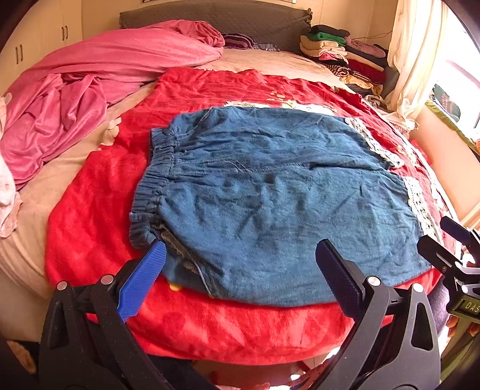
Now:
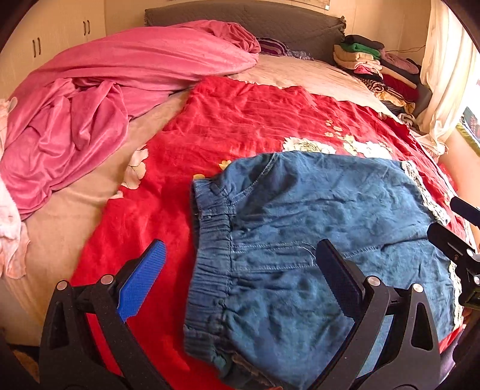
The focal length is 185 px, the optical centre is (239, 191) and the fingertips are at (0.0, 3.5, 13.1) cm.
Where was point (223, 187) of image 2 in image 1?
[171, 129]
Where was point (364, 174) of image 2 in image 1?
[296, 121]
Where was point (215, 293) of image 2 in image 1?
[155, 186]
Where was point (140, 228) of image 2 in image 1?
[111, 164]
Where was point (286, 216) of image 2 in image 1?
[216, 142]
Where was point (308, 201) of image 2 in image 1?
[234, 132]
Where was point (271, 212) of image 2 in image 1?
[203, 138]
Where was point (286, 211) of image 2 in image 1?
[215, 138]
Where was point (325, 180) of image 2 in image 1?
[255, 123]
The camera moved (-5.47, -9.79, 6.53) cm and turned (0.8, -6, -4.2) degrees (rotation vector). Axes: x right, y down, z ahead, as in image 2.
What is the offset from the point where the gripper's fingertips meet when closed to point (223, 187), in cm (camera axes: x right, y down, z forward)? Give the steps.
In image 1: (171, 129)
Lens distortion: too large to triangulate
Depth by eye ~ 21.9 cm
Right of the camera = (x - centre x) * depth / focal length = (223 - 239) * 21.9 / 185 = -1.9 cm
Down from the camera = (y - centre y) * depth / focal length = (187 - 191) * 21.9 / 185 = -0.5 cm
From the fingertips = (right, down, depth) - fingertips = (-1.9, -0.5, 21.9) - (0.0, 3.5, 13.1) = (-1.9, -4.0, 8.8) cm
Would closing now pinch that exact spot? no
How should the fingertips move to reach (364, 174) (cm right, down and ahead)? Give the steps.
In image 1: (296, 121)
Lens distortion: too large to triangulate
Depth by eye ~ 26.4 cm
Right of the camera ~ 21.4 cm
Down from the camera ~ -2.9 cm
From the fingertips = (right, down, depth) - fingertips = (21.4, -2.9, 26.4) - (0.0, 3.5, 13.1) = (21.4, -6.4, 13.3) cm
Would closing now pinch that exact spot? no
